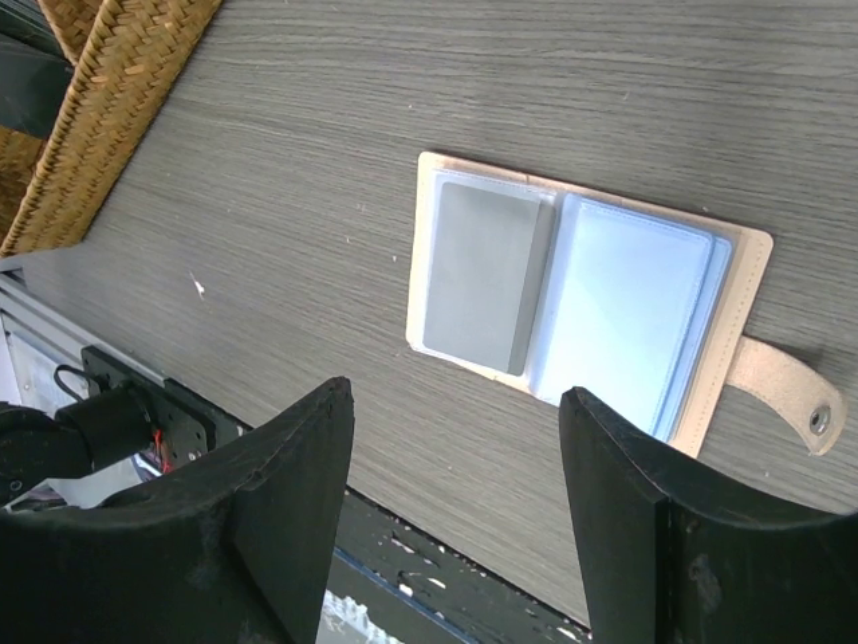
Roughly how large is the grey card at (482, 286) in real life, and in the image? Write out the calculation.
Actual span ≈ 8.8 cm
Opposite edges: (470, 361), (499, 182)
Apparent span = √((499 − 470)² + (361 − 182)²) = 181 px
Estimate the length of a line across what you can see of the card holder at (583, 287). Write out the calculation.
Actual span ≈ 17.9 cm
Opposite edges: (411, 265), (794, 359)
Apparent span = √((794 − 411)² + (359 − 265)²) = 394 px
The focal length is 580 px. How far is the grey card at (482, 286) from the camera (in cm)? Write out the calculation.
Depth = focal length × actual span / apparent span = 580 × 8.8 / 181 = 28.2 cm
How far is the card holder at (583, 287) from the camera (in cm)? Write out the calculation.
Depth = focal length × actual span / apparent span = 580 × 17.9 / 394 = 26.4 cm
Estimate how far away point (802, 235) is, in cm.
20.5
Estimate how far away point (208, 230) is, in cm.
40.3
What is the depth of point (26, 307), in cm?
63.3
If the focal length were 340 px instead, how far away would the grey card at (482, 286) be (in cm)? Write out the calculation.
Depth = focal length × actual span / apparent span = 340 × 8.8 / 181 = 16.5 cm
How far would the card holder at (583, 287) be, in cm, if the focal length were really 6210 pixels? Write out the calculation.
Depth = focal length × actual span / apparent span = 6210 × 17.9 / 394 = 282.1 cm
